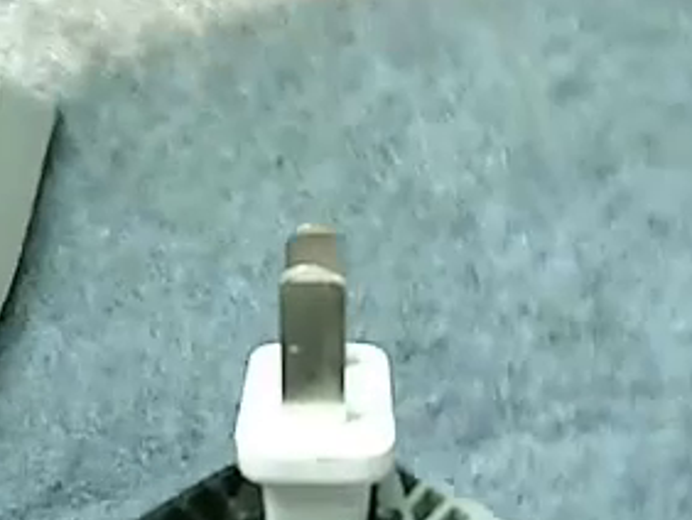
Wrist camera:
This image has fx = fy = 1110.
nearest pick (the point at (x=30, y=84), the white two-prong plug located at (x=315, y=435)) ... The white two-prong plug located at (x=315, y=435).
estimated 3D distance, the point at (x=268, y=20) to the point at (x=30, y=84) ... 4.9cm.
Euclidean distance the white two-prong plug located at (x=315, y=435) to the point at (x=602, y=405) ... 7.2cm.
